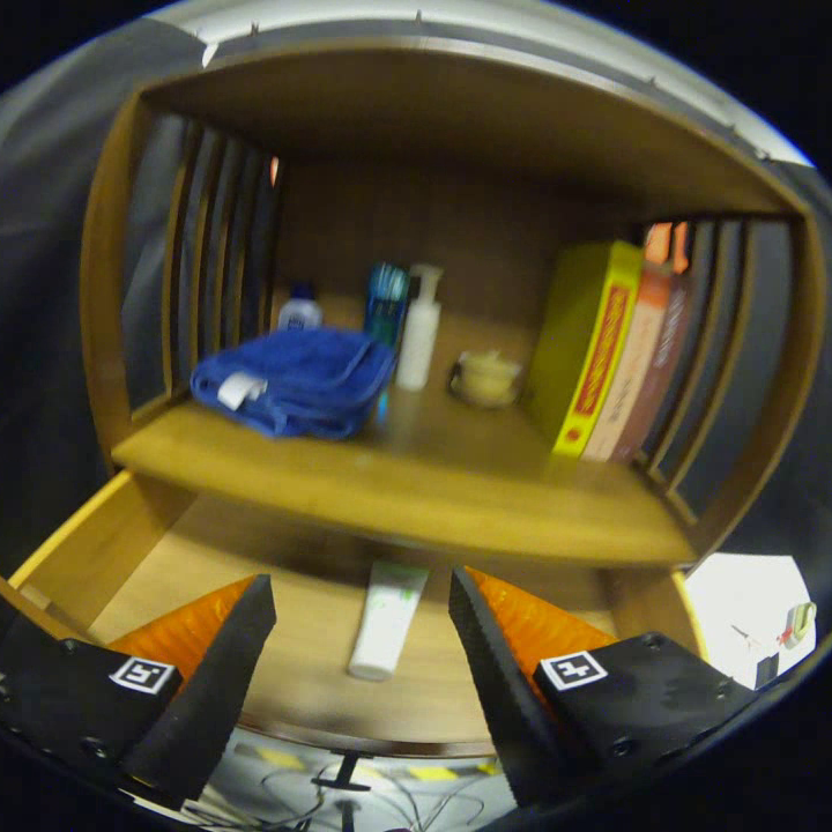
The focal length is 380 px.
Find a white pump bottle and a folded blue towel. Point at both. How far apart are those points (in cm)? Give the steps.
White pump bottle: at (418, 329), depth ≈ 48.2 cm
Folded blue towel: at (296, 380), depth ≈ 35.2 cm
Offset in the image plane ≈ 16.8 cm
Depth offset = 48.2 - 35.2 = 13.0 cm
Total distance = √(offset in the image plane² + depth offset²) = √(16.8² + 13.0²) = 21.2 cm
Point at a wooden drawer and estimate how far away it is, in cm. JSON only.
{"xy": [105, 554], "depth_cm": 26.0}
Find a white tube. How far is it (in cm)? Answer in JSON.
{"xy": [388, 617], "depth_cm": 28.1}
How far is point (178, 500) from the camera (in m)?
0.370
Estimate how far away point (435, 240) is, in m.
0.464
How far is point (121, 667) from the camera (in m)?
0.060
